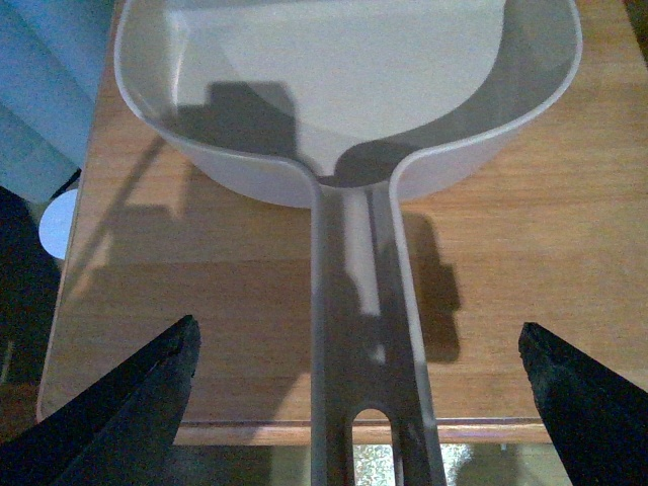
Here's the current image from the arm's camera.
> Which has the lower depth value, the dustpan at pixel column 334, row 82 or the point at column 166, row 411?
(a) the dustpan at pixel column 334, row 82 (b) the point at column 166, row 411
b
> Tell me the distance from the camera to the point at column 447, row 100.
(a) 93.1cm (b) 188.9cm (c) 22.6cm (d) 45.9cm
c
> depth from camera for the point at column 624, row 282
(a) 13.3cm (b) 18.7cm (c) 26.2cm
b
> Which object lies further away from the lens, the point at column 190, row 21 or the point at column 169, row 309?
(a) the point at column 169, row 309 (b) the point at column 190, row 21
b
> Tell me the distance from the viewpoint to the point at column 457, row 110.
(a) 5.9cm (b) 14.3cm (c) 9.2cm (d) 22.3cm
d
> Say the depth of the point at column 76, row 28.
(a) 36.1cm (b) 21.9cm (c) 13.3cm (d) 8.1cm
a
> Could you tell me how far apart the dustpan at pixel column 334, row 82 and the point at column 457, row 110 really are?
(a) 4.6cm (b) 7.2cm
b
